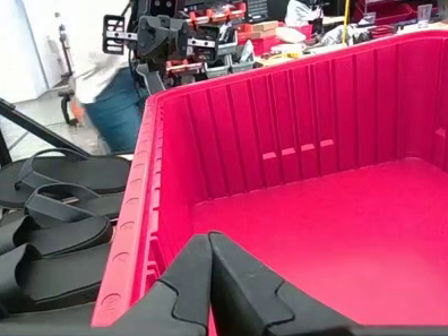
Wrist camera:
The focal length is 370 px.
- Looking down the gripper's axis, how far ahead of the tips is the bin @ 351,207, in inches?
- around 11.7 in
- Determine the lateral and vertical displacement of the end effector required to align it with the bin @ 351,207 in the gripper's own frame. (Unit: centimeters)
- right: 20.1 cm; down: 11.9 cm
